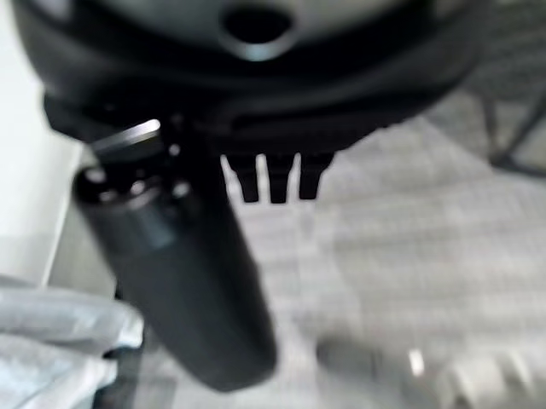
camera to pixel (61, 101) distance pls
From the lens, pixel (61, 101) is about 4.8 centimetres away.
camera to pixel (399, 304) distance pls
From the lens, pixel (399, 304) is about 51.9 centimetres away.
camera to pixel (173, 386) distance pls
From the lens, pixel (173, 386) is about 60.7 centimetres away.
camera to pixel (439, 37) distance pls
From the lens, pixel (439, 37) is about 4.4 centimetres away.
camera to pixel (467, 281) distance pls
From the lens, pixel (467, 281) is about 50.2 centimetres away.
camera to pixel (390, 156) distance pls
From the lens, pixel (390, 156) is about 62.4 centimetres away.
